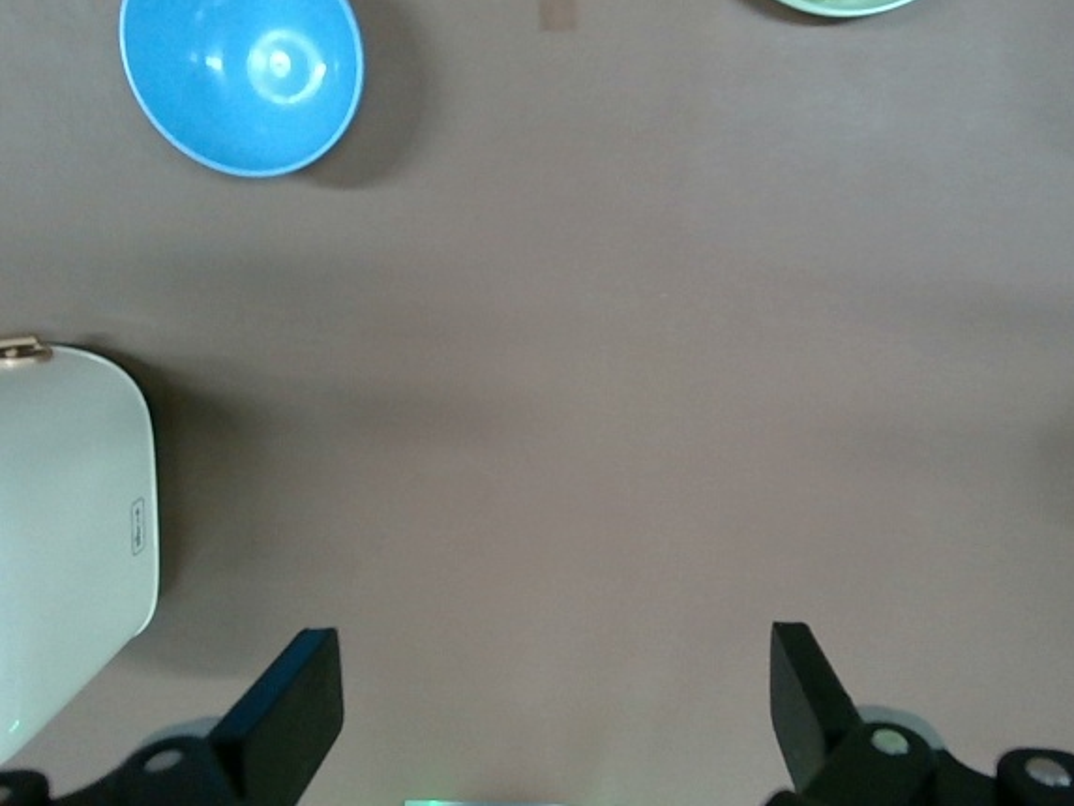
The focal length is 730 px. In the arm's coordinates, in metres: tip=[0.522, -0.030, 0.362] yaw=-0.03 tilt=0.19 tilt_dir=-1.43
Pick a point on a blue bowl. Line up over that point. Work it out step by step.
Blue bowl: pixel (238, 29)
Where the gripper would land: (572, 311)
Error right in the picture ≈ -0.200 m
Error up in the picture ≈ 0.187 m
Picture right, in the arm's axes = (cos(yaw), sin(yaw)) = (cos(-0.03), sin(-0.03)) = (1.000, -0.030)
Picture up, in the arm's axes = (-sin(yaw), cos(yaw)) = (0.030, 1.000)
Move = error right × picture right + error up × picture up = -0.200 × (1.000, -0.030) + 0.187 × (0.030, 1.000) = (-0.194, 0.193) m
Target = tip + move = (0.522, -0.030) + (-0.194, 0.193) = (0.328, 0.163) m
Length of the move = √((-0.194)² + 0.193²) = 0.274 m
Lined up before moving (within 0.02 m)? 0.274 ≥ 0.02, so no
